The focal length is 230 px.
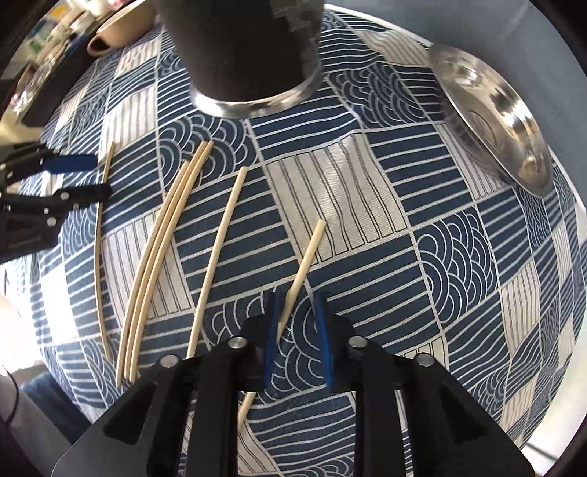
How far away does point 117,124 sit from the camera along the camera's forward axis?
0.508ft

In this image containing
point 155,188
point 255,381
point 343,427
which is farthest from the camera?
point 155,188

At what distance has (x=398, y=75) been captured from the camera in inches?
6.06

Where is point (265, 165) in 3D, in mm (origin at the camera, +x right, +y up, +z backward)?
(-18, 52, -143)

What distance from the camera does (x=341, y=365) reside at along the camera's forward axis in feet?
0.227

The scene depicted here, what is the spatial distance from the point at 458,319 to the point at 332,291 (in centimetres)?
10.1

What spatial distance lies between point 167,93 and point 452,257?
0.282 meters

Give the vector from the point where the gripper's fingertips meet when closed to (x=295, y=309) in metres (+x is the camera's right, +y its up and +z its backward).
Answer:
(0.000, -0.002, -0.001)

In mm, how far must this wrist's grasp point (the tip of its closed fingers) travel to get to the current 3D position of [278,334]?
20

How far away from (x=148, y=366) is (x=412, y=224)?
216 mm

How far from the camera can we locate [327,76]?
0.154 meters

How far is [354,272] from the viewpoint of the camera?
0.133 meters

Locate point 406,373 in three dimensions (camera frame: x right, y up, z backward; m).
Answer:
(0.041, -0.047, -0.064)

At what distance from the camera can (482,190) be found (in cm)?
13.8

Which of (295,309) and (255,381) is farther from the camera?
(295,309)

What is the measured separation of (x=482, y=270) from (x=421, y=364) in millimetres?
127

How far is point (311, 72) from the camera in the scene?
13.3cm

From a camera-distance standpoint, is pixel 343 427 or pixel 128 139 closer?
pixel 343 427

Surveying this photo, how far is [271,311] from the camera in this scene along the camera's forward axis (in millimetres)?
100

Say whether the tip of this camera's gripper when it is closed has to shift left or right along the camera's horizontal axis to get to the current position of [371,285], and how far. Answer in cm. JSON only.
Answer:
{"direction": "right", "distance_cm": 4.7}

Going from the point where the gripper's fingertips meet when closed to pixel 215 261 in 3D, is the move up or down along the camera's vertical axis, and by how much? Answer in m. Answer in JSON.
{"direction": "up", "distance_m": 0.025}

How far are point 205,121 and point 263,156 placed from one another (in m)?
0.062

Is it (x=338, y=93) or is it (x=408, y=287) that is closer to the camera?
(x=408, y=287)

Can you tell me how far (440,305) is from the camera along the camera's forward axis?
12.8 cm

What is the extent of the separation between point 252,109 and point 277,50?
54 millimetres

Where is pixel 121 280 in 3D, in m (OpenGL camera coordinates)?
(-0.131, -0.028, -0.135)

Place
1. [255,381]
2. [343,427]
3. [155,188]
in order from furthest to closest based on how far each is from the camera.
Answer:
1. [155,188]
2. [343,427]
3. [255,381]
